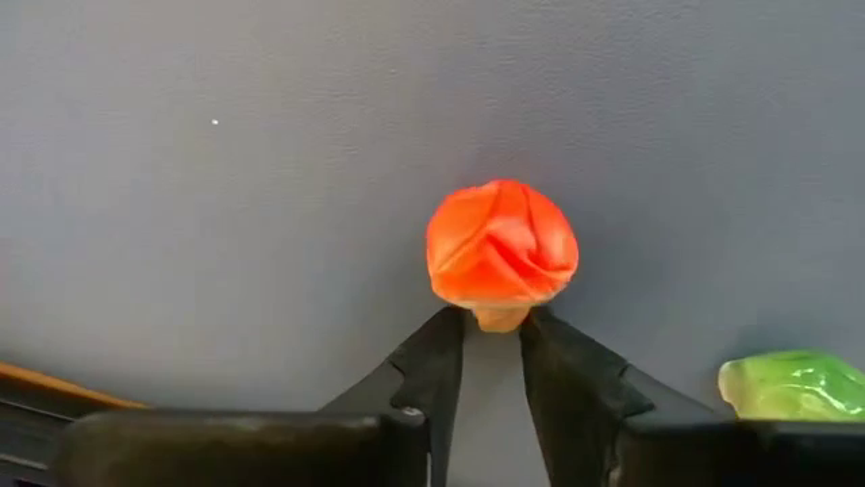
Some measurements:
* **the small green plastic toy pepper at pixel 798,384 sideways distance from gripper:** right 70 millimeters
